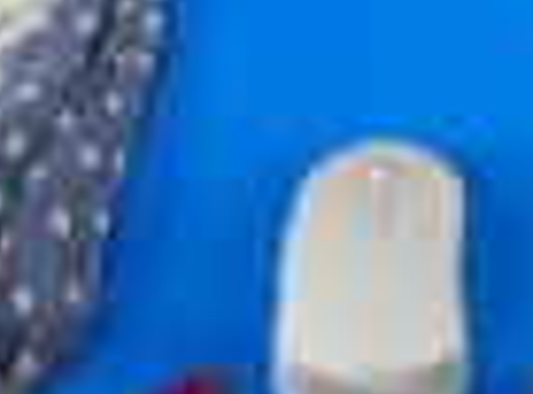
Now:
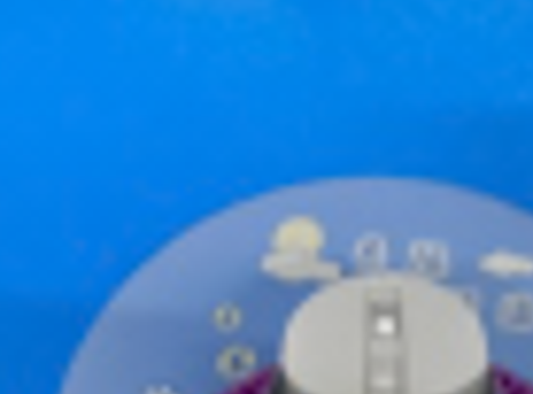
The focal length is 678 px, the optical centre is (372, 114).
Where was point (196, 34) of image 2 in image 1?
out of view
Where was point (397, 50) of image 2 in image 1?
out of view
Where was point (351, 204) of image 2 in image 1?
out of view
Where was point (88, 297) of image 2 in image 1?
out of view
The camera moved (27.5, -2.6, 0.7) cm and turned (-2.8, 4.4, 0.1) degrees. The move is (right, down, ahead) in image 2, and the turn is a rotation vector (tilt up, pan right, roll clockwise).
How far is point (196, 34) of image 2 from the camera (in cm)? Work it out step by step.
Same point in image 1: out of view, so can't triangulate
Depth ~ 33.0 cm
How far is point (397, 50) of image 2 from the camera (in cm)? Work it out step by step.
Same point in image 1: out of view, so can't triangulate
Depth ~ 31.9 cm
